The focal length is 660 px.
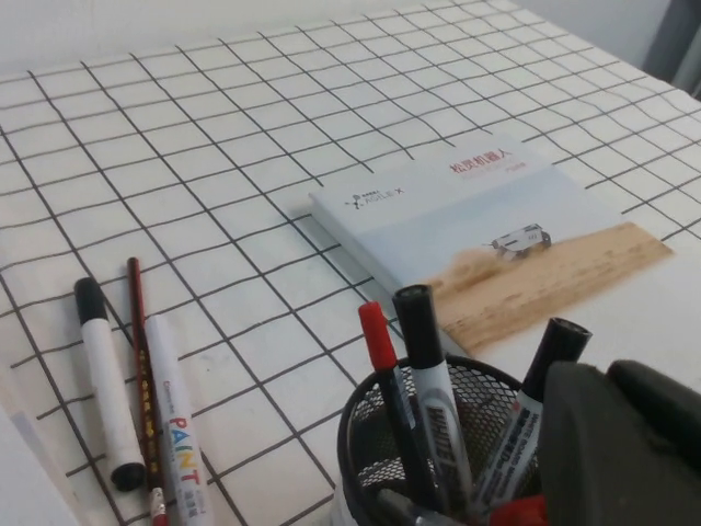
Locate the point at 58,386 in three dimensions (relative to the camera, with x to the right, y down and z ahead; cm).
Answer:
(-15.3, 6.2, 35.9)

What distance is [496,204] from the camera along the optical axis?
511mm

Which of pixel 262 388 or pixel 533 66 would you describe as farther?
pixel 533 66

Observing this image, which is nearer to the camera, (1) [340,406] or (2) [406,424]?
(2) [406,424]

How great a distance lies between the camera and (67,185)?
490mm

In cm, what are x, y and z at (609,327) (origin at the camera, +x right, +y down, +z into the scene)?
(17.1, 3.6, 43.0)

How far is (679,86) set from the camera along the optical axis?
1.29 meters

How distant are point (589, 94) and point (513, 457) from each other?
56.1cm

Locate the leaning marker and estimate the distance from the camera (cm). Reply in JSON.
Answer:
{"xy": [552, 346], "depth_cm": 24.5}

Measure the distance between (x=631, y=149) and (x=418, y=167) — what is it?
23.6 centimetres

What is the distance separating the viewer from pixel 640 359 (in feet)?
1.35

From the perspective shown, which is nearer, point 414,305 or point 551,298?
point 414,305

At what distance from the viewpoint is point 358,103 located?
2.093ft

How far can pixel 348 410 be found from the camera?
25.2 centimetres

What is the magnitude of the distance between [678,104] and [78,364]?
65.9 centimetres

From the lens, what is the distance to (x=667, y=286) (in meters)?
0.47

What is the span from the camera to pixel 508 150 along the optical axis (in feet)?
1.88

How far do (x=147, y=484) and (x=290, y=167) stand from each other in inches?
11.67
